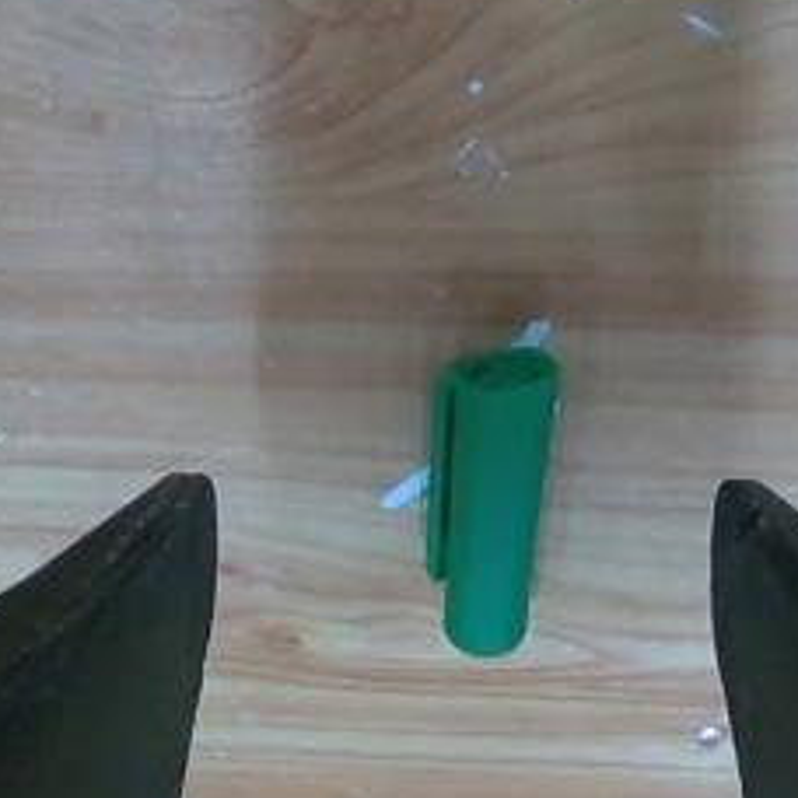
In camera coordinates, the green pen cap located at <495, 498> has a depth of 163 millimetres.
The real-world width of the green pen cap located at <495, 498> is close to 15 millimetres.
